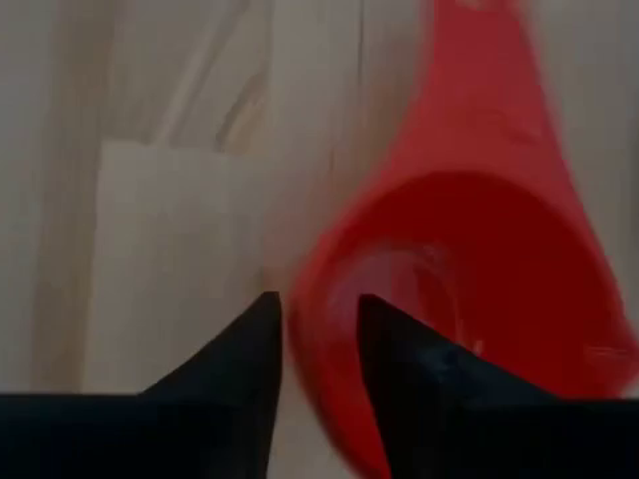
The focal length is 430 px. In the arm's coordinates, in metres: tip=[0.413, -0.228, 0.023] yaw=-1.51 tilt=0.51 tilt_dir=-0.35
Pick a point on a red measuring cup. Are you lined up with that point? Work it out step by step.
Red measuring cup: at (461, 238)
Where the gripper would land: (315, 316)
Offset right in the picture: about 0.039 m
Offset up in the picture: about 0.022 m
Picture right, in the arm's axes = (cos(yaw), sin(yaw)) = (cos(-1.51), sin(-1.51)) = (0.061, -0.998)
Picture up, in the arm's axes = (-sin(yaw), cos(yaw)) = (0.998, 0.061)
Move = offset right * picture right + offset up * picture up = 0.039 * (0.061, -0.998) + 0.022 * (0.998, 0.061) = (0.024, -0.038) m
New position = tip + move = (0.413, -0.228) + (0.024, -0.038) = (0.437, -0.266) m
Length of the move = sqrt(0.024^2 + (-0.038)^2) = 0.045 m
Lined up (within 0.02 m)? 0.045 >= 0.02, so no
